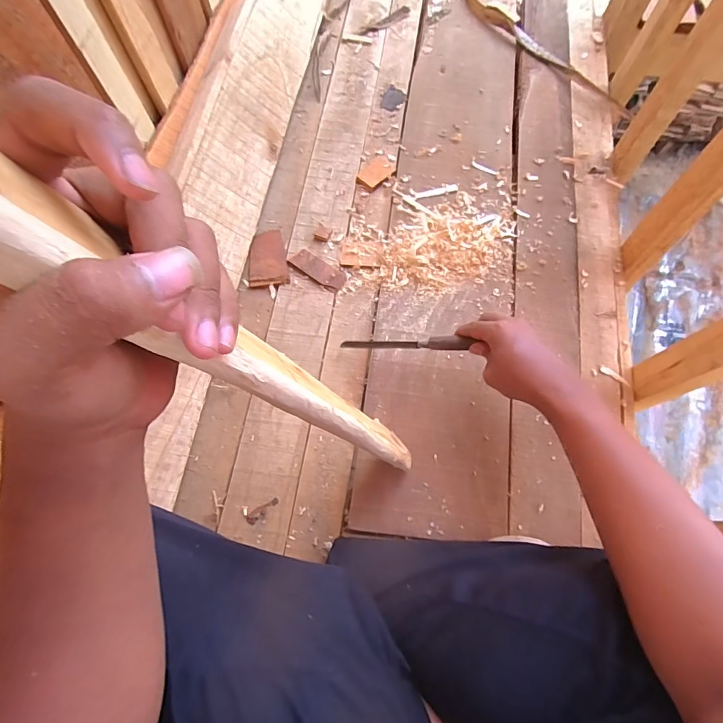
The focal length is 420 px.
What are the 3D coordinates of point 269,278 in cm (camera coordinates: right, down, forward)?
(-13.9, -12.6, 63.0)

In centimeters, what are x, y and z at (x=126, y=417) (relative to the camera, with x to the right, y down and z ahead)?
(-9.9, 2.4, 17.5)

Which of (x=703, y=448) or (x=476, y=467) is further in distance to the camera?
(x=703, y=448)

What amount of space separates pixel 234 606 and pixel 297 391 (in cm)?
18.9

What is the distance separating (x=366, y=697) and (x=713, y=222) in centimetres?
137.0

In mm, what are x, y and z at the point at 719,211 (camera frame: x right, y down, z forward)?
(955, -401, 1111)

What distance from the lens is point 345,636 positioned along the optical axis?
1.154 feet

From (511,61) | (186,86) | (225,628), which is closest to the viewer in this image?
(225,628)

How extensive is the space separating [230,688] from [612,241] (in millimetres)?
736

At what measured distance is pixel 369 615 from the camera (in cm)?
37.9

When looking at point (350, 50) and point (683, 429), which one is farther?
point (683, 429)

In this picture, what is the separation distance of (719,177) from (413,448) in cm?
47.5

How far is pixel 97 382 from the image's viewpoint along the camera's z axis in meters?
0.138

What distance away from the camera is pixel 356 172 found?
0.713 m

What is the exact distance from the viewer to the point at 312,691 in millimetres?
314

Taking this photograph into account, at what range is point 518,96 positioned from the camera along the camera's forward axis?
77.4 centimetres

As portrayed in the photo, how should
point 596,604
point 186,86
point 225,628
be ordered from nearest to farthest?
point 225,628 < point 596,604 < point 186,86

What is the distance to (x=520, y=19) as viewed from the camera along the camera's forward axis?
33.29 inches

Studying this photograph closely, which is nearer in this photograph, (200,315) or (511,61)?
(200,315)

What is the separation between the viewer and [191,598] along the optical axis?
30.0cm

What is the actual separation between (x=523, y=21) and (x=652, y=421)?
0.936 metres

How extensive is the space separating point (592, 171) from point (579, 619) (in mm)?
685

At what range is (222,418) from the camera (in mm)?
560
